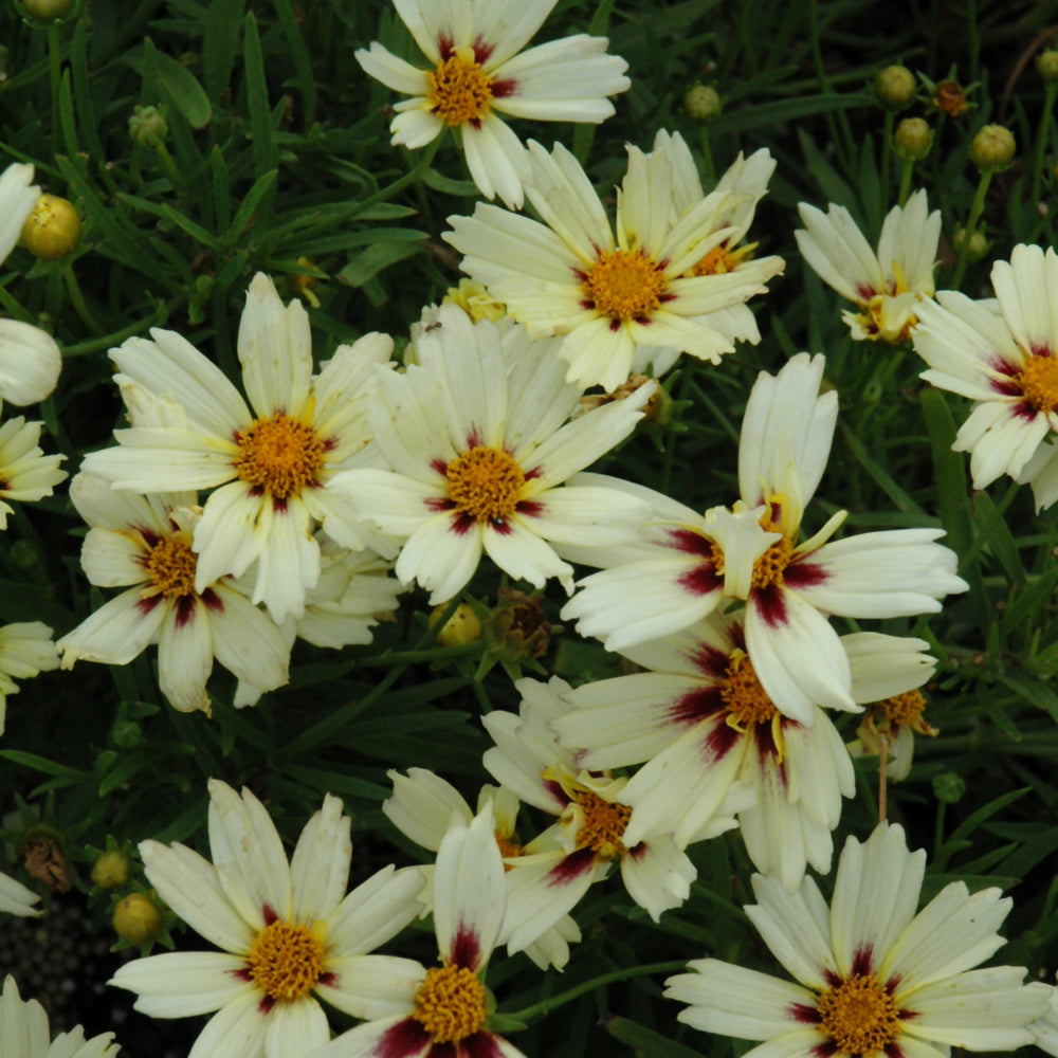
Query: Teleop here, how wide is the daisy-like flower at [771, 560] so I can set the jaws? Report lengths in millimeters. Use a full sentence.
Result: To fit around the daisy-like flower at [771, 560], the fingers should spread 47 mm.
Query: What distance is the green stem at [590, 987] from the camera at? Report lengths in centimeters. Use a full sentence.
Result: Measured from the camera, the green stem at [590, 987] is 31.0 cm away.
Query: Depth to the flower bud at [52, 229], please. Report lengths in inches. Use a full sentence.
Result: The flower bud at [52, 229] is at a depth of 13.0 in.
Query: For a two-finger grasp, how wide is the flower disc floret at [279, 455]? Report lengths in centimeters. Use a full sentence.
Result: The flower disc floret at [279, 455] is roughly 1.2 cm across.
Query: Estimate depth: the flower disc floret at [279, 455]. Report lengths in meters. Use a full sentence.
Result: Measured from the camera, the flower disc floret at [279, 455] is 0.312 m away.
